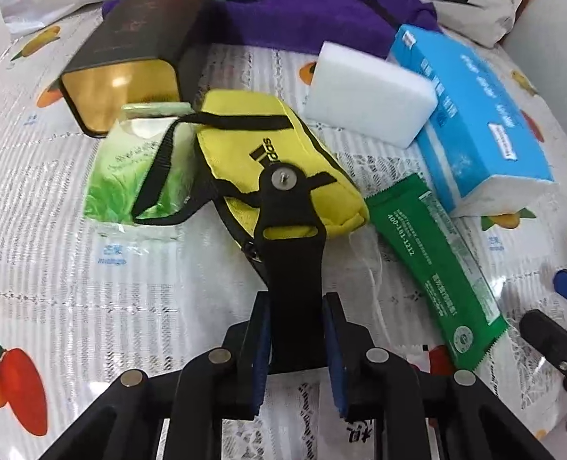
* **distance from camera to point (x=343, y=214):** 0.138 m
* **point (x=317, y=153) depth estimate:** 0.150 m
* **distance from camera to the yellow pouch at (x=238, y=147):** 0.139 m
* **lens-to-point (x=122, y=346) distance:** 0.119 m
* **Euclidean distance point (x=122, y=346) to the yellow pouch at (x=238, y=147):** 0.116 m
